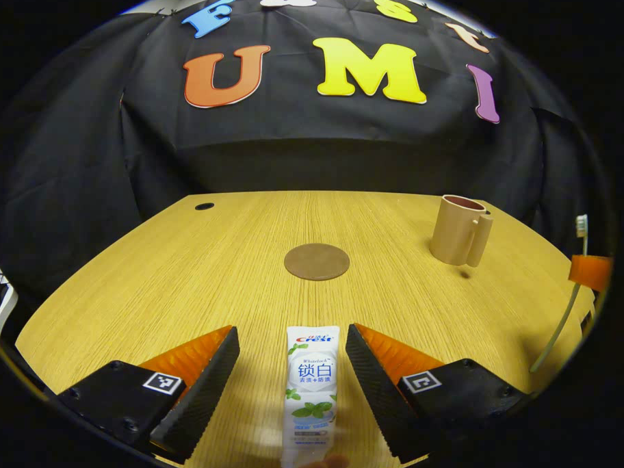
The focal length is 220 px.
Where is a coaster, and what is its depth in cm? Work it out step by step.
Position in the image: (315, 262)
Edges: (284, 262), (349, 262)
Apparent span = 349 - 284 = 65 px
Actual span: about 8.8 cm
Distance from the camera = focal length * actual span / apparent span = 220 * 8.8 / 65 = 29.8 cm
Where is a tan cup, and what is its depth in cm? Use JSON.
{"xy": [464, 222], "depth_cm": 23.5}
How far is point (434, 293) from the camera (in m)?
0.22
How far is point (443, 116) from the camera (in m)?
0.49
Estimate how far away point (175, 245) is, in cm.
33.8
